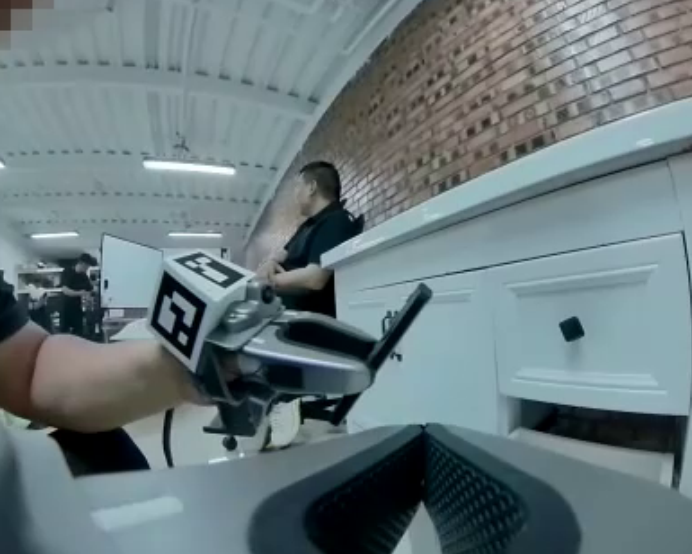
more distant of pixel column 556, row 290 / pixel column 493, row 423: Pixel column 493, row 423.
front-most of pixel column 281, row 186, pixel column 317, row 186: Pixel column 317, row 186.
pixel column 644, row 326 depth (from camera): 18.9 centimetres.
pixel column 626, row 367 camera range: 20.5 centimetres.
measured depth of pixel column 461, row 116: 97.7 centimetres.
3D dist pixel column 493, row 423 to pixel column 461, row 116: 113.3 centimetres.
